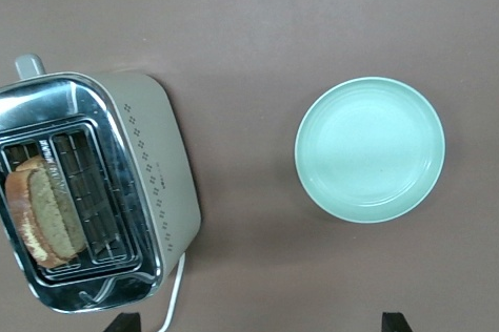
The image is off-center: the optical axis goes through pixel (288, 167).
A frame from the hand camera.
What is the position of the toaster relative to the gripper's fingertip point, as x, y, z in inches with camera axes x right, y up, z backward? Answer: (-6.6, 3.9, -8.9)
